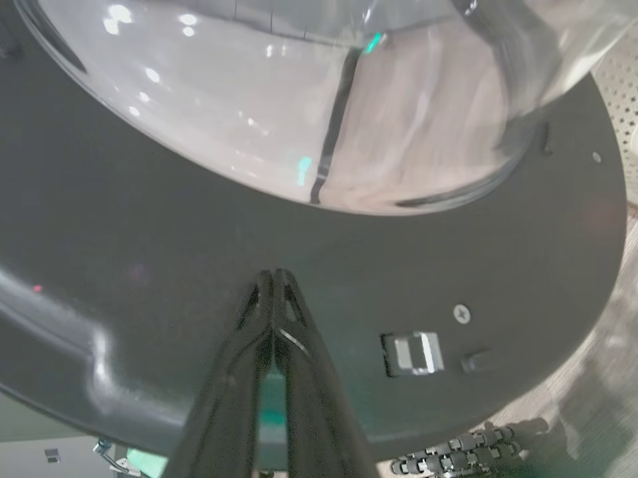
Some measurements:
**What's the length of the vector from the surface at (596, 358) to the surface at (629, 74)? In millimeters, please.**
~353 millimeters

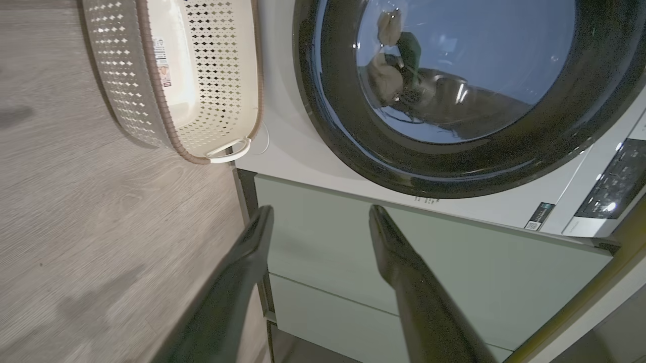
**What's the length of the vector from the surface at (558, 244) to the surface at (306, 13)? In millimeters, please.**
~608 millimeters

